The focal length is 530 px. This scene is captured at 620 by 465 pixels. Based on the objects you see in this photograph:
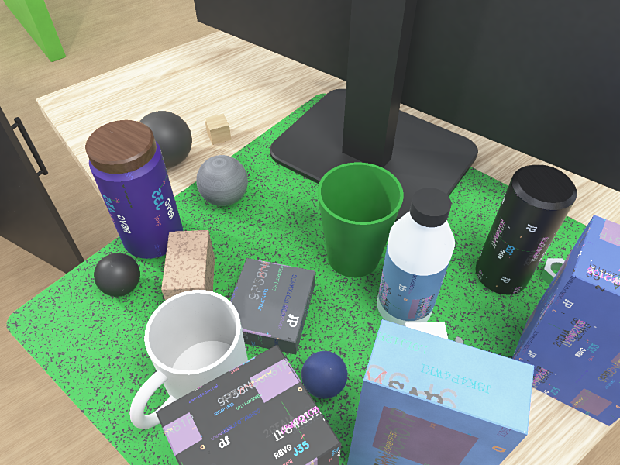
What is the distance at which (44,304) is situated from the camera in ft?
1.716

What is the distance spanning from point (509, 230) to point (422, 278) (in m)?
0.094

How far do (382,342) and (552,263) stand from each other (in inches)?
12.00

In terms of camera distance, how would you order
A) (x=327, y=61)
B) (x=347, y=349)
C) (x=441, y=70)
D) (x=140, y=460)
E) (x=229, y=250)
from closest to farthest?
(x=140, y=460) < (x=347, y=349) < (x=441, y=70) < (x=229, y=250) < (x=327, y=61)

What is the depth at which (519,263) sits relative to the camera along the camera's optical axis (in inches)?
19.18

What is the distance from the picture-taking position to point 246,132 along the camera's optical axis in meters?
0.689

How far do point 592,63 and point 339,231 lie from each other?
25.1cm

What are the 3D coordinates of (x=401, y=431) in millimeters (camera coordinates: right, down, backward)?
(58, 126, -337)

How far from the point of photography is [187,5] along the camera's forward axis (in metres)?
2.349

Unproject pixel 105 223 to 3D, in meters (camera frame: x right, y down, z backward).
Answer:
(-0.597, -0.026, -1.548)

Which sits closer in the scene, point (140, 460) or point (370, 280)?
point (140, 460)

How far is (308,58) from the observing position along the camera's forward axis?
61.9 cm

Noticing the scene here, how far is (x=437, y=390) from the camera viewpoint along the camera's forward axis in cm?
29.6

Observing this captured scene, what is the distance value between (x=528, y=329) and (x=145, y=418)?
328mm

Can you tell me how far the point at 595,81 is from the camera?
0.446 metres

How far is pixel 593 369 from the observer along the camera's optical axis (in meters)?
0.410

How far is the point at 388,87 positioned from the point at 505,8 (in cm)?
13.3

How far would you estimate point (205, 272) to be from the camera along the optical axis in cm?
49.3

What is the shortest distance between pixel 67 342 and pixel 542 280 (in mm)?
470

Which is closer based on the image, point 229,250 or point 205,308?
point 205,308

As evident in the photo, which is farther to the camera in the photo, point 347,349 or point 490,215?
point 490,215

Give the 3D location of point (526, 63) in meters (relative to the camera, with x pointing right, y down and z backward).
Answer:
(0.192, -0.150, -0.470)

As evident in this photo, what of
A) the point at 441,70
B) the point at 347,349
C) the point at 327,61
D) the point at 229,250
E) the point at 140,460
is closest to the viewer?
the point at 140,460
